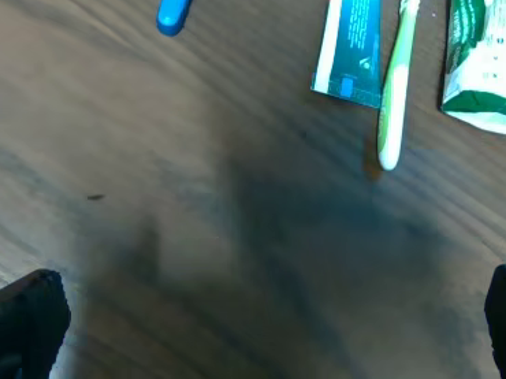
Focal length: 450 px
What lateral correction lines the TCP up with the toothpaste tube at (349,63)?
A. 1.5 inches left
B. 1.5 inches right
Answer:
B
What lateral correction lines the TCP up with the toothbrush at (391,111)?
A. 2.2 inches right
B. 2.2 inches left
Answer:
A
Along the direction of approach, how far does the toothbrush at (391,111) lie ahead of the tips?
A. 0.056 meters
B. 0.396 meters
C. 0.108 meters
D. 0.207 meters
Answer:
C
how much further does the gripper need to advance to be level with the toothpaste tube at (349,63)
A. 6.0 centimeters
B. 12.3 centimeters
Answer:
B
